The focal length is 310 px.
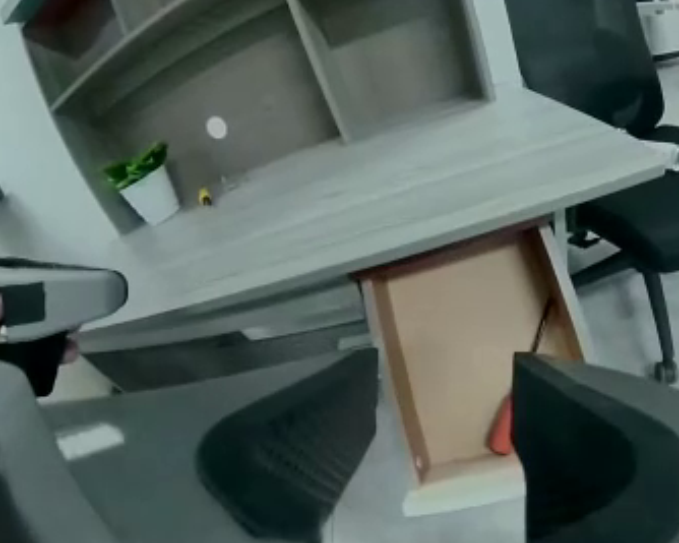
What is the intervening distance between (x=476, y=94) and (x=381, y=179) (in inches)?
12.60

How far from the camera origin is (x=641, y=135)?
543mm

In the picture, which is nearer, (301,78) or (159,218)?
(301,78)

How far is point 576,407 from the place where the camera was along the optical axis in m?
0.05

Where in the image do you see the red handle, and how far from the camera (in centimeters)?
[499,428], 28.3 centimeters

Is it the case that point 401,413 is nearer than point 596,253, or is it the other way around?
point 401,413

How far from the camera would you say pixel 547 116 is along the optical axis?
0.28 m

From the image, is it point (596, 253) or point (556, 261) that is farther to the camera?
point (596, 253)

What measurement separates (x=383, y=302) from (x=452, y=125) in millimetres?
269

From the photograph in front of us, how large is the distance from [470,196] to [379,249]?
8.7cm

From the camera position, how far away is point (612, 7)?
411 mm

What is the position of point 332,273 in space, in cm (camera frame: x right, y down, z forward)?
(-0.6, 0.2, 25.6)

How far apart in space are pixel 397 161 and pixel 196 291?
267 millimetres

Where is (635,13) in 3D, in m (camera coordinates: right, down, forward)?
(0.782, -0.714, 0.393)

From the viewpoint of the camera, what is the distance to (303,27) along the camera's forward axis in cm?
39.2

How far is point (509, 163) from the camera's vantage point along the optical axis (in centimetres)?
23.9

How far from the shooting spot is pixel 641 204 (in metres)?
0.40

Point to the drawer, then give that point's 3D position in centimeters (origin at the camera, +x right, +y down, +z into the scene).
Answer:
[450,326], at (11.8, 6.4, 32.9)

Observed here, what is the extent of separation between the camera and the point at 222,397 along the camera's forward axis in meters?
0.07
